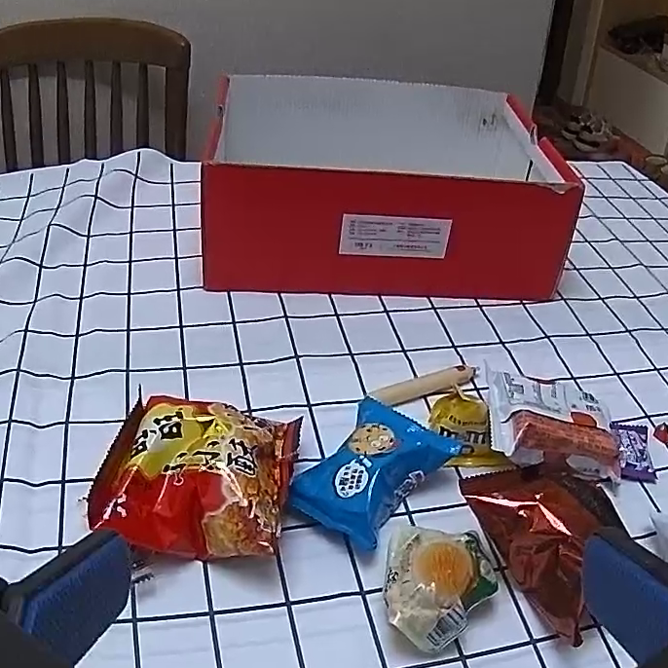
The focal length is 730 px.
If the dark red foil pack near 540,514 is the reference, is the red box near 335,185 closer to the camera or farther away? Farther
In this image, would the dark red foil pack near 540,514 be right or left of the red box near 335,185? Right
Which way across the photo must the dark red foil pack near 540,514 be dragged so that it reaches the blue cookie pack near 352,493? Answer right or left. Left
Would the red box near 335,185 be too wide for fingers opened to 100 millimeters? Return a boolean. True
